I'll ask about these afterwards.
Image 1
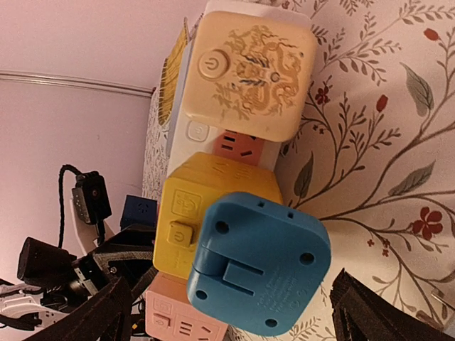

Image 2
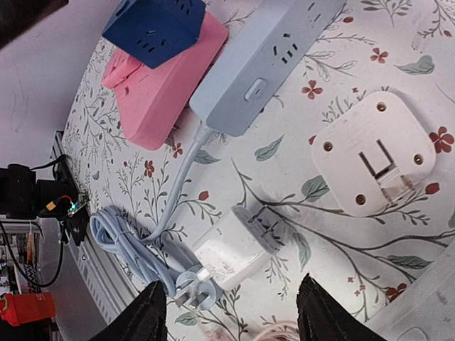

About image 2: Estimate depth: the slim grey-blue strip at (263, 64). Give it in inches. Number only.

5.7

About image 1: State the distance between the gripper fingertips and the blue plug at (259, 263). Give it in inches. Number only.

0.7

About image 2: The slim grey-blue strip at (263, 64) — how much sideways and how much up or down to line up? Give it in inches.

0.8 right, 3.4 up

